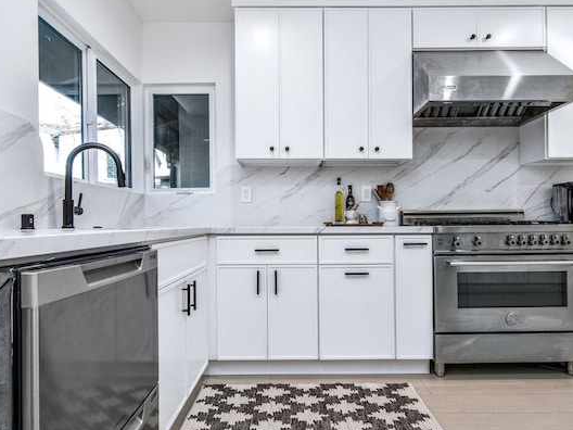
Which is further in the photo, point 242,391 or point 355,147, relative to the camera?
point 355,147

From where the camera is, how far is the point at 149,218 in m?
3.30

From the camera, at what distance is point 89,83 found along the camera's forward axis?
8.35 feet

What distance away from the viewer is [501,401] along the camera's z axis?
2230 millimetres

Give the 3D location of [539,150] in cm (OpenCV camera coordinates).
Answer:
(175, -44, 294)

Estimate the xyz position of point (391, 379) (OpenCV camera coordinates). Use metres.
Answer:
(0.64, 1.00, 2.59)

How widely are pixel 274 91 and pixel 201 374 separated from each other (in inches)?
71.3

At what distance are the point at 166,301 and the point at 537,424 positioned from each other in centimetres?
177

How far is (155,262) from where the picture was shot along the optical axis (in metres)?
1.51

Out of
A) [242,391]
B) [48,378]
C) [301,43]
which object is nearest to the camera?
[48,378]

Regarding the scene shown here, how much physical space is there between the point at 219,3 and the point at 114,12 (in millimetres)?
691

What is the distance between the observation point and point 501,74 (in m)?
2.64

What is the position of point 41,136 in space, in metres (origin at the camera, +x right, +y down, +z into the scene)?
(-1.11, -0.36, 2.01)

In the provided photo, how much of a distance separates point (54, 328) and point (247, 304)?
1.87 metres

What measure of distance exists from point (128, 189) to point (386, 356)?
79.9 inches

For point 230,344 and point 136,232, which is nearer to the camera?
point 136,232

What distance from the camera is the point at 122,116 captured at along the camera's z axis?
10.3 feet

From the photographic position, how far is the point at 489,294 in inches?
102

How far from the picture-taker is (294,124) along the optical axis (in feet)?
9.52

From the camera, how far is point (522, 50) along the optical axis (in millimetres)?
2898

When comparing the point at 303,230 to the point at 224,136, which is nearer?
the point at 303,230

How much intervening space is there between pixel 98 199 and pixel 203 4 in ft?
5.07

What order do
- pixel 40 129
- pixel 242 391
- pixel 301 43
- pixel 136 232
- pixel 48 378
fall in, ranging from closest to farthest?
pixel 48 378 → pixel 136 232 → pixel 40 129 → pixel 242 391 → pixel 301 43
